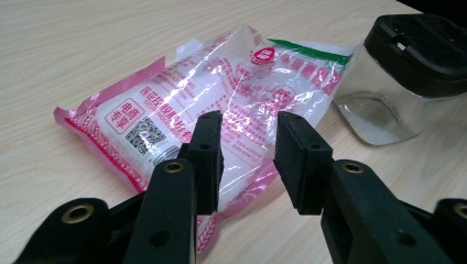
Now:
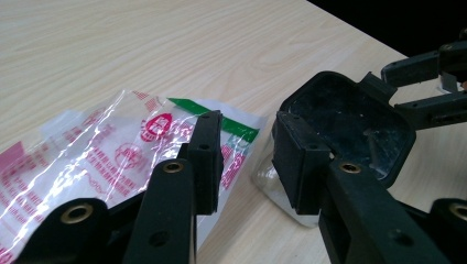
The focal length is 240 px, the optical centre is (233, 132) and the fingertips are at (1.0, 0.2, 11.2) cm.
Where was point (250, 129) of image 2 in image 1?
[342, 56]
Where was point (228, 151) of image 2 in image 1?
[325, 71]
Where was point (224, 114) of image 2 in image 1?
[317, 49]
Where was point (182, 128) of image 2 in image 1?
[283, 57]
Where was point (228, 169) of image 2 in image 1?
[327, 83]
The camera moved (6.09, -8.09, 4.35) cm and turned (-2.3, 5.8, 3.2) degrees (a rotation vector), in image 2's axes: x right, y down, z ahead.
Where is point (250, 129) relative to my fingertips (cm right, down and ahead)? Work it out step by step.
Match in image 1: (342, 56)
Lens distortion: small
With the camera's turn undone = (342, 56) rotated by (2.3, -5.8, -3.2) degrees = (311, 43)
Parallax in y = 43 - 129 = -86 px
Pixels from centre = 43 - 132 = -89 px
Depth = (focal length * move down - pixels from centre * move ahead) / parallax = (240 * (-8.09) - (-89) * 4.35) / (-86) = (-1941.6 - (-387.15)) / (-86) = -1554.45 / (-86) = 18.1 cm
Right of the camera = (x - centre x) * depth / focal length = (250 - 233) * 18.1 / 240 = 1.3 cm
Down from the camera = (y - centre y) * depth / focal length = (129 - 132) * 18.1 / 240 = -0.2 cm
Offset = (right, down, depth) - fingertips = (1.3, -0.2, 18.1) - (1.0, 0.2, 11.2) = (0.3, -0.4, 6.9) cm
Would the fingertips close on that exact spot? no
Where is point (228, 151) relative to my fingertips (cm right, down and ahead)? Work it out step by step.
Match in image 1: (325, 71)
Lens distortion: small
With the camera's turn undone = (325, 71) rotated by (2.3, -5.8, -3.2) degrees = (295, 58)
Parallax in y = 58 - 151 = -93 px
Pixels from centre = 58 - 132 = -74 px
Depth = (focal length * move down - pixels from centre * move ahead) / parallax = (240 * (-8.09) - (-74) * 4.35) / (-93) = (-1941.6 - (-321.9)) / (-93) = -1619.7 / (-93) = 17.4 cm
Right of the camera = (x - centre x) * depth / focal length = (228 - 233) * 17.4 / 240 = -0.4 cm
Down from the camera = (y - centre y) * depth / focal length = (151 - 132) * 17.4 / 240 = 1.4 cm
Offset = (right, down, depth) - fingertips = (-0.4, 1.4, 17.4) - (1.0, 0.2, 11.2) = (-1.4, 1.2, 6.2) cm
Would the fingertips close on that exact spot? no
